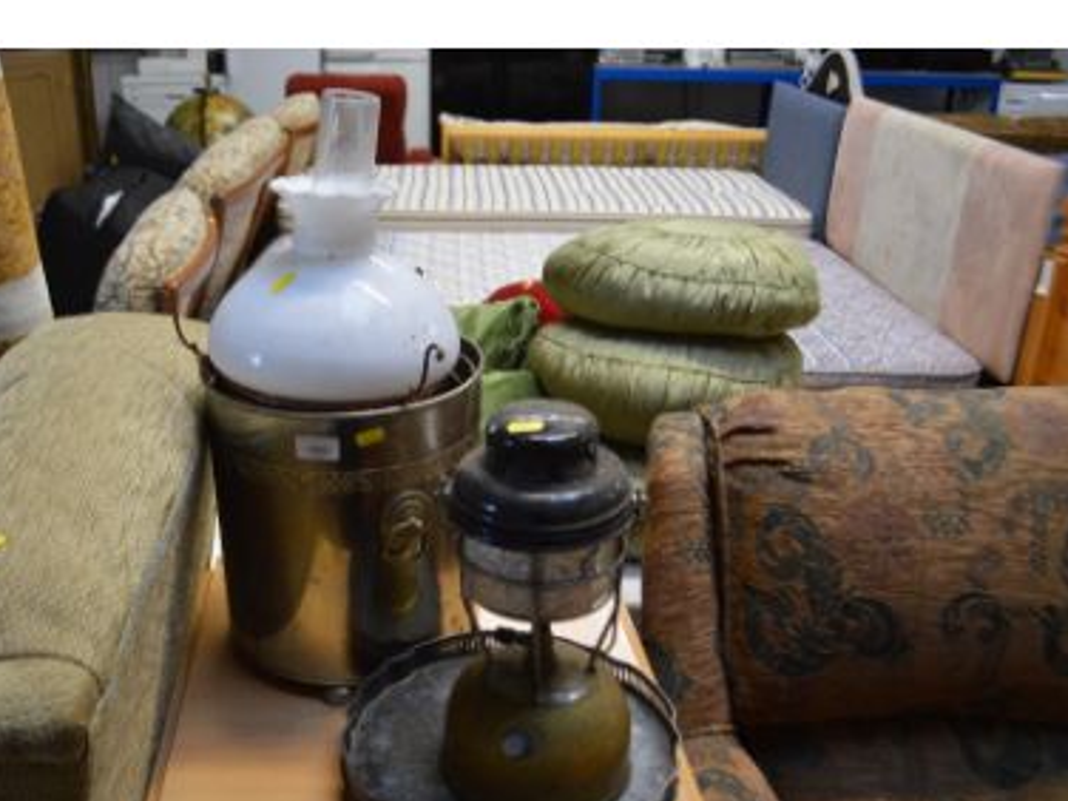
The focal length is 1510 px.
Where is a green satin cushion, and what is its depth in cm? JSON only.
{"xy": [651, 373], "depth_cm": 214.2}
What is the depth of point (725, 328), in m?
2.17
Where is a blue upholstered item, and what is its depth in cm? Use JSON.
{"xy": [802, 149], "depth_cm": 439.0}
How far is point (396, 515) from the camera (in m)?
1.52
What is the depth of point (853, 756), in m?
1.70
